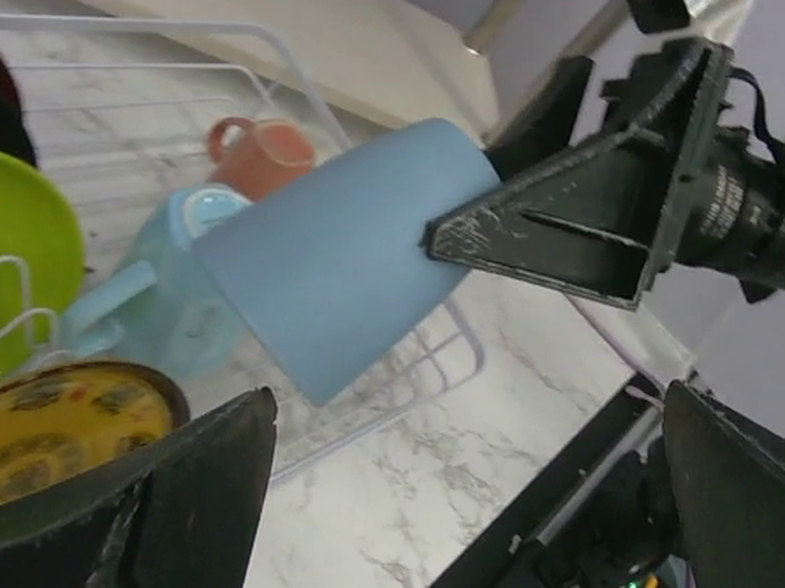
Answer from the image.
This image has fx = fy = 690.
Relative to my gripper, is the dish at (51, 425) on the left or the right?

Left, that's it.

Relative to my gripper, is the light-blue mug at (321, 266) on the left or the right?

Left, that's it.

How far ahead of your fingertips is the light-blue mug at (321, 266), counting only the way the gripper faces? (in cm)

Looks like 7.9 centimeters.

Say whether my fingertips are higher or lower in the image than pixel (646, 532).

In the image, the fingertips appear higher than pixel (646, 532).

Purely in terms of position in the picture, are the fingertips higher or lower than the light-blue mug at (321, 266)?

The fingertips are lower in the picture.

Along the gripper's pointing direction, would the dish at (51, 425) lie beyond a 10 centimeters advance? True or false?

false

